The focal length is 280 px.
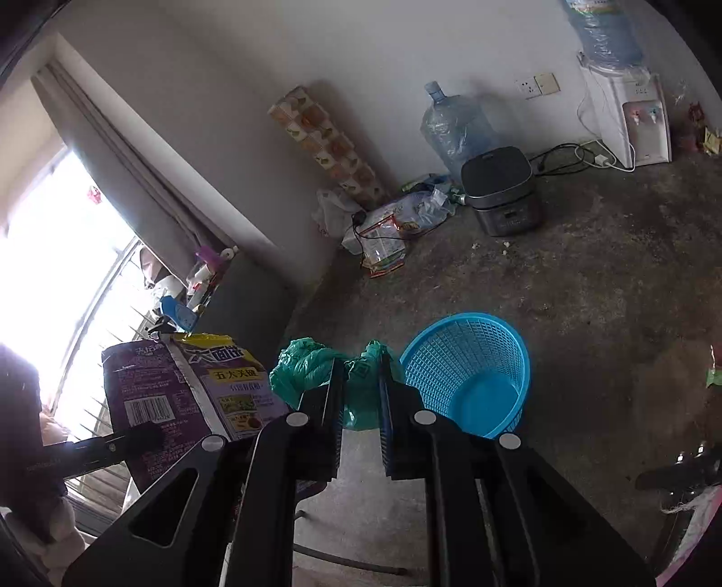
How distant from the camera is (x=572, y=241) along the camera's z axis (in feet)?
2.041

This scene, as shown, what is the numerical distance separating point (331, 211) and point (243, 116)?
0.715 m

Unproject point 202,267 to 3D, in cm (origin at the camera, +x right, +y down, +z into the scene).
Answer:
(-73.9, -14.6, 115.8)

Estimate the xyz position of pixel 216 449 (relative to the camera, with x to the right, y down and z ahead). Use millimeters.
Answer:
(-39, 41, 60)

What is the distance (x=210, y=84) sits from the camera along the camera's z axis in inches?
37.85

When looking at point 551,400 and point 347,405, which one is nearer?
point 347,405

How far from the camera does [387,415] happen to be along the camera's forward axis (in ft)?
0.258

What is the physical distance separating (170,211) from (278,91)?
0.863 metres

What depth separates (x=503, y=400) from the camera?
0.535m

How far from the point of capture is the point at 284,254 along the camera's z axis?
4.242ft

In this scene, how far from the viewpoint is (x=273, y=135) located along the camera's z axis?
4.081 feet

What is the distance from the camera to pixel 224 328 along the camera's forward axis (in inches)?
43.53

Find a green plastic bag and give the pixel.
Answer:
(307,368)

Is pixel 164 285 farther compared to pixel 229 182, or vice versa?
pixel 164 285

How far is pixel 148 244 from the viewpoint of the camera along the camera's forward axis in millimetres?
1111

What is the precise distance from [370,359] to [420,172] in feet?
4.643

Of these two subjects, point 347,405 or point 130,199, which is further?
point 130,199

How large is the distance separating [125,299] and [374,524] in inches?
95.88
